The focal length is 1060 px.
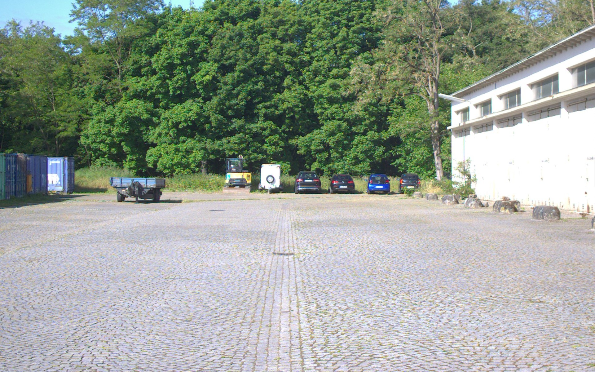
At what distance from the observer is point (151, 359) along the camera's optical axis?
8851 millimetres

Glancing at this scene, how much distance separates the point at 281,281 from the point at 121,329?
5558mm

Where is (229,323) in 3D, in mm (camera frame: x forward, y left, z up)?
(11079, 685, -1467)

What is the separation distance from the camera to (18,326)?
1071cm

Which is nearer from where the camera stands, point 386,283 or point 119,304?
point 119,304

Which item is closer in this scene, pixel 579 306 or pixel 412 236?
pixel 579 306

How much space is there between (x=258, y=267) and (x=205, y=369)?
953 cm

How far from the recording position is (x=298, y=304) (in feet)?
41.7

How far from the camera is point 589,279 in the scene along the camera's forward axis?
14.2 m

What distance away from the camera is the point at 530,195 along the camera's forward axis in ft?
142

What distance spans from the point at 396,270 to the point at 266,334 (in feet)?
21.1

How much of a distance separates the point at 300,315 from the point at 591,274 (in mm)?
5177

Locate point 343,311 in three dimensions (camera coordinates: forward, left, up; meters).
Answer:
(12.00, -0.54, -1.45)

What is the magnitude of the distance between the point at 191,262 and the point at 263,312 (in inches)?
277

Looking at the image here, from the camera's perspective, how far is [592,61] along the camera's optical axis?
3379cm

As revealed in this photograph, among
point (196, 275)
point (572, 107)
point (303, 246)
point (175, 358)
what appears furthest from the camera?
point (572, 107)

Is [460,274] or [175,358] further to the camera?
[460,274]

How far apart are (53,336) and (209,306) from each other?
8.90 feet

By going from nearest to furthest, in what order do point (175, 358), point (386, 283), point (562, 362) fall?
1. point (562, 362)
2. point (175, 358)
3. point (386, 283)

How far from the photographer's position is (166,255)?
67.2 feet

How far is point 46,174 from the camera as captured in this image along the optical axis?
6569 centimetres

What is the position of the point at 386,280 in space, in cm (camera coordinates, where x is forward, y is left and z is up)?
(1522, -131, -140)

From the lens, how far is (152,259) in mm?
19576
